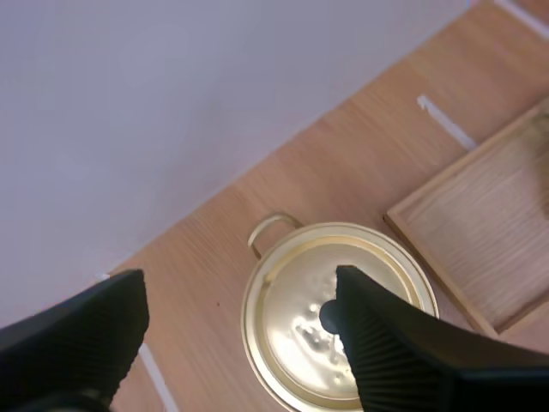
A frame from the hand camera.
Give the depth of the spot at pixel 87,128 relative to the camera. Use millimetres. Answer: 231 millimetres
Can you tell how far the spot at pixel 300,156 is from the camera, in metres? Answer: 0.417 metres
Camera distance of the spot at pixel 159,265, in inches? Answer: 16.3 inches
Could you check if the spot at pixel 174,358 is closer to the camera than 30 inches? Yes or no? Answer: Yes
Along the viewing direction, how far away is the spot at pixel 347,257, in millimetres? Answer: 306 millimetres
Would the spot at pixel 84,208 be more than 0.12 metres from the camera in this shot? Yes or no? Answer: Yes
